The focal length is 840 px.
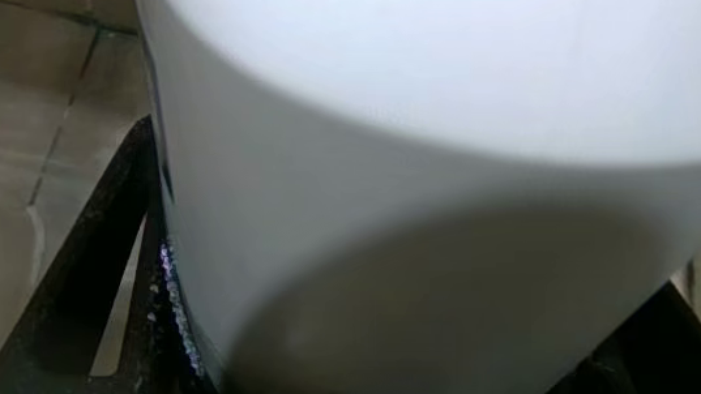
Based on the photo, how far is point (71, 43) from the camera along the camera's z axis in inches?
22.67

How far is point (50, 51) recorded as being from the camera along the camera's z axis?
0.570 meters

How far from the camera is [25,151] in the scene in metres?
0.531

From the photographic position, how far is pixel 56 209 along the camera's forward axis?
0.518 meters
